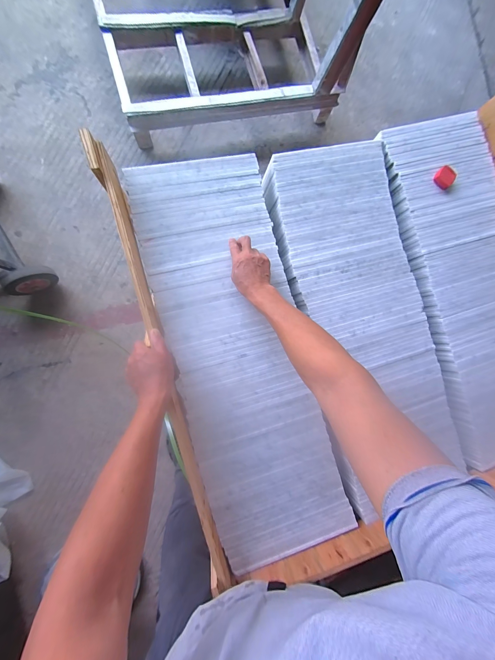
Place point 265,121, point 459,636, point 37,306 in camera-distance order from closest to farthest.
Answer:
point 459,636
point 37,306
point 265,121

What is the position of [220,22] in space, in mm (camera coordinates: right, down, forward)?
(-138, -1586, 1241)

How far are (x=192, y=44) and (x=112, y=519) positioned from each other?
6.476 feet

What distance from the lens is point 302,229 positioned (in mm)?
598

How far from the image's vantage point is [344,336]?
0.596m

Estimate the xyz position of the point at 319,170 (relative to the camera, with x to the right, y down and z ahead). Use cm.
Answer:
(18.3, -40.2, 60.8)

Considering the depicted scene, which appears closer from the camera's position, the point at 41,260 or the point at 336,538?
the point at 336,538

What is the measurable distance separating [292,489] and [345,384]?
0.386 meters

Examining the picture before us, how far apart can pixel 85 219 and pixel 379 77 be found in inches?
80.13

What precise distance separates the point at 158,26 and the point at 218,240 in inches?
57.48

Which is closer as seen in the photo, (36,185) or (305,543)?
(305,543)

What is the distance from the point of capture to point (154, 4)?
137.7cm

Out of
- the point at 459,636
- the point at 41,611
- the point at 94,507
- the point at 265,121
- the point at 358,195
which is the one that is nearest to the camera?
the point at 459,636

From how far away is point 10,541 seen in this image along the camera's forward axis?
44.04 inches

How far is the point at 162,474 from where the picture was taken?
1272mm

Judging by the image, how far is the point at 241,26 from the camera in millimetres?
1248

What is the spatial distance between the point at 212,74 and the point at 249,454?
6.436 ft

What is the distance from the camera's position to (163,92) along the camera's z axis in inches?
52.06

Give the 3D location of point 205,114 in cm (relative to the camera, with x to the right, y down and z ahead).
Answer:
(-20.7, -107.0, 119.8)

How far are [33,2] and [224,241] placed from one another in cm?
198.4

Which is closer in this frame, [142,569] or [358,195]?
[358,195]

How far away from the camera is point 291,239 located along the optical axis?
593mm

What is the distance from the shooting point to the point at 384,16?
157.0 centimetres
